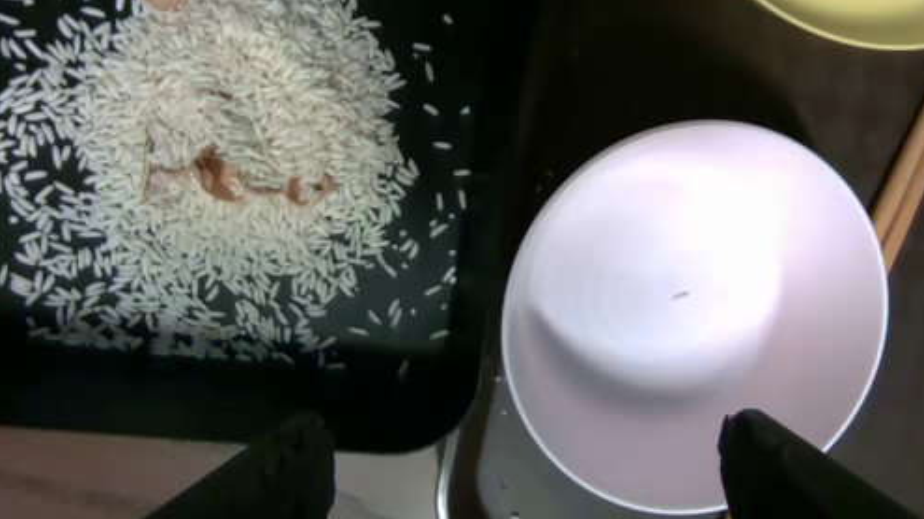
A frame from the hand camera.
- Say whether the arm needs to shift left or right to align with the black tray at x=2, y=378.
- Left, judging by the image.
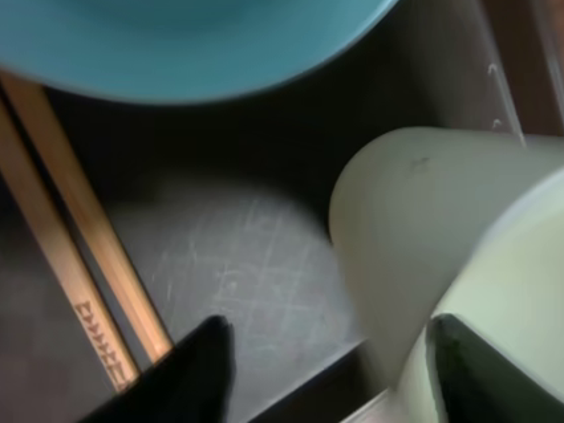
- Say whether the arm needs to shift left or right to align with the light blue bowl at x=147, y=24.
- Left, judging by the image.
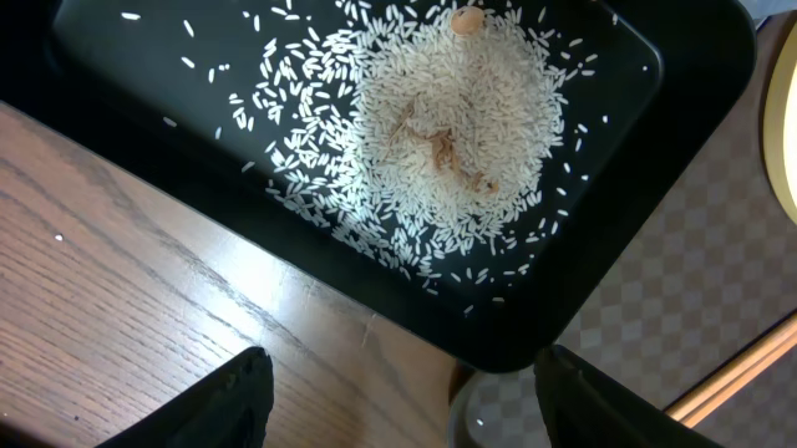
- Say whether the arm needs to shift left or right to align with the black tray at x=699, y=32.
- Right, judging by the image.
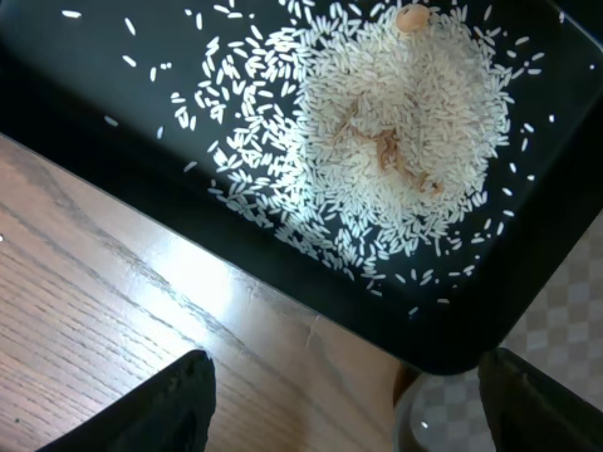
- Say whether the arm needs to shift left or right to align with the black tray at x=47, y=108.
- Left, judging by the image.
